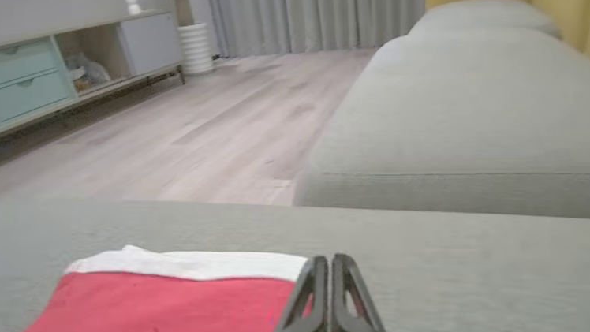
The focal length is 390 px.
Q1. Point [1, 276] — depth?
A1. 31.6 cm

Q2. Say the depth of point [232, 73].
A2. 323.7 cm

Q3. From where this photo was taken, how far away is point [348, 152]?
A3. 54.4 cm

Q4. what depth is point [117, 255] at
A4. 23.6 cm

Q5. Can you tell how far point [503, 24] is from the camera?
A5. 147.2 cm

